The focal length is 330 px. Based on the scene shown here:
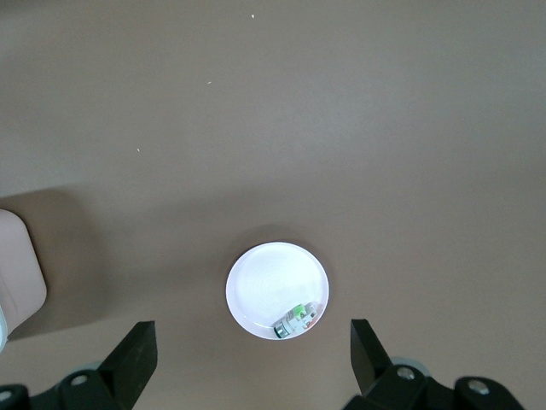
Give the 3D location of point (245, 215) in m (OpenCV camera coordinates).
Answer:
(-0.052, 0.017, 0.587)

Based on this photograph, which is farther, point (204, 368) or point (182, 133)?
point (204, 368)

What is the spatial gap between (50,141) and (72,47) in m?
0.16

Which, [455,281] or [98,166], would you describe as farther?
[455,281]

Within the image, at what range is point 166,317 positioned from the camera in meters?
0.61

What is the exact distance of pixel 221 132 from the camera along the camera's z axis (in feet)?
1.85

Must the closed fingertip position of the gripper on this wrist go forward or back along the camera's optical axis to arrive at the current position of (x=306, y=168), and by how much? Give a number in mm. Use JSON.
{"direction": "forward", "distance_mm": 413}

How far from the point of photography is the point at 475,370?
64.1cm

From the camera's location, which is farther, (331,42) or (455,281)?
(455,281)

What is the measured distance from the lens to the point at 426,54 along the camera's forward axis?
55.1 centimetres

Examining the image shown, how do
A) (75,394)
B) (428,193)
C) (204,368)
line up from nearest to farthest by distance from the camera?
1. (75,394)
2. (428,193)
3. (204,368)

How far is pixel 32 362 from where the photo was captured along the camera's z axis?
62.1cm

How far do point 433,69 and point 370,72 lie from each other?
0.11m

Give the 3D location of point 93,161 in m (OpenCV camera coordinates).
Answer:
(-0.314, -0.078, 0.568)

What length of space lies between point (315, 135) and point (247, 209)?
174mm

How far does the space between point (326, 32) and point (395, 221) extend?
13.63 inches

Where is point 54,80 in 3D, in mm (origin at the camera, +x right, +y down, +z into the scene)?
(-369, -210, 547)

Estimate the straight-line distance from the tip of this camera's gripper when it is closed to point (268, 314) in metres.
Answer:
0.47

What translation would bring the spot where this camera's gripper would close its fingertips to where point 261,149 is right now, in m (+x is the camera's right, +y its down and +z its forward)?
(-0.012, -0.158, 0.407)

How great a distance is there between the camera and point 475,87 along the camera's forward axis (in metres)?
0.56

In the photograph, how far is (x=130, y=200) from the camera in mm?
579

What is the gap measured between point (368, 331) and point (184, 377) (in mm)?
610

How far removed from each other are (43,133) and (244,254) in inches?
15.80

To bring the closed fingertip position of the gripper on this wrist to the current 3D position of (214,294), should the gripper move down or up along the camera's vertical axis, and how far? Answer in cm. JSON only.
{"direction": "down", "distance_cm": 10.2}

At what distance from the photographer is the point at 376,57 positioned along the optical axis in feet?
1.81

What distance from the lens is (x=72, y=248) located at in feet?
1.93

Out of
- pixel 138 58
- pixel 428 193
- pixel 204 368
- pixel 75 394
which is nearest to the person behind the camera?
pixel 75 394
